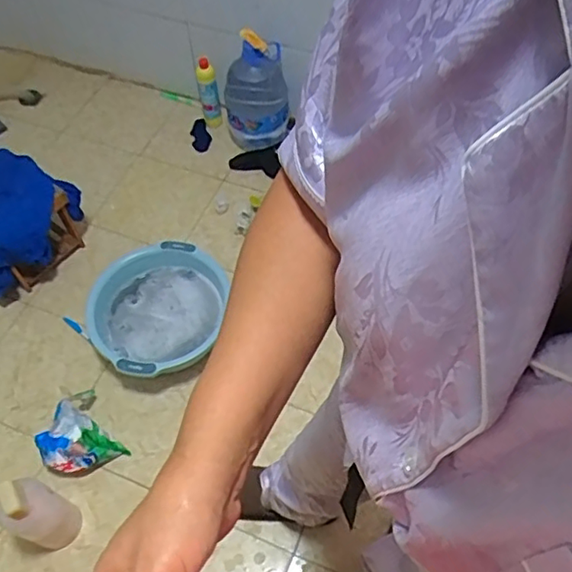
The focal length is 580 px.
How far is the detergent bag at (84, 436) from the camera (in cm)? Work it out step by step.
Endpoints: (47, 468), (115, 440)
Actual size ≈ 18.2 cm
Size in pixels = sqrt((115 - 47)^2 + (468 - 440)^2) = 74 px
Distance = focal length * actual size / size in pixels = 580 * 18.2 / 74 = 142.6 cm
